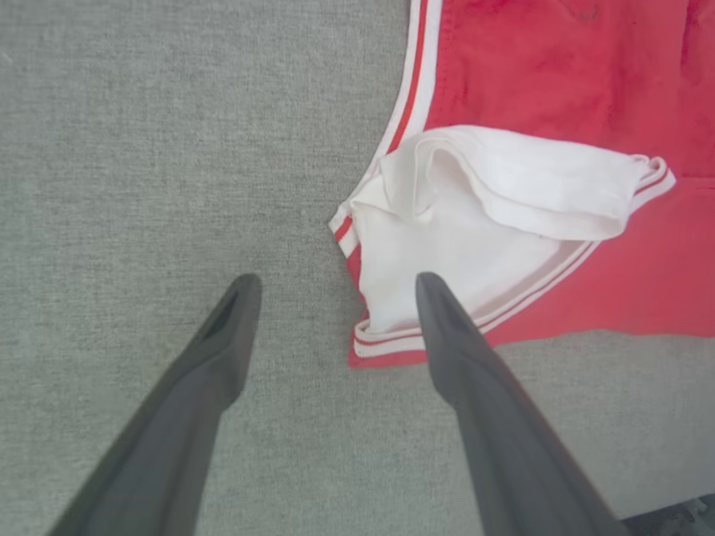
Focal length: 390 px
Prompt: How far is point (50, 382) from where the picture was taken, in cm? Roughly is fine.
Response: 15 centimetres.

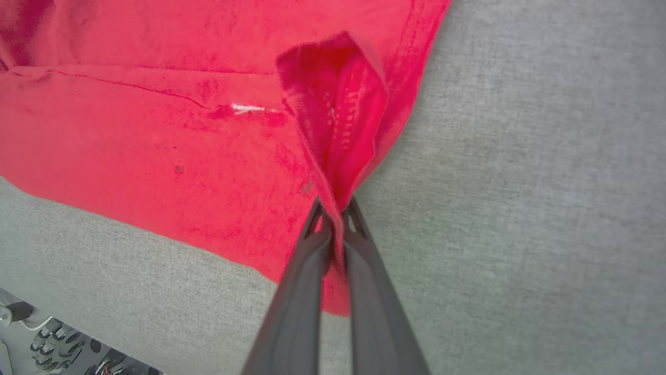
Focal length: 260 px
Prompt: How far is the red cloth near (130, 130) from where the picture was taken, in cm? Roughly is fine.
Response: 14 centimetres.

